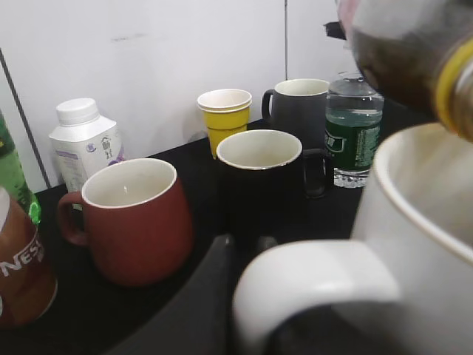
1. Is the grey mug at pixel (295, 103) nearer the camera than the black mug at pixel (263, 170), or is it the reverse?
black mug
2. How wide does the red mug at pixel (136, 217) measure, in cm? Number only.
11.5
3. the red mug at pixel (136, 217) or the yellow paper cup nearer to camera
red mug
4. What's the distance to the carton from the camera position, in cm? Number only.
36.1
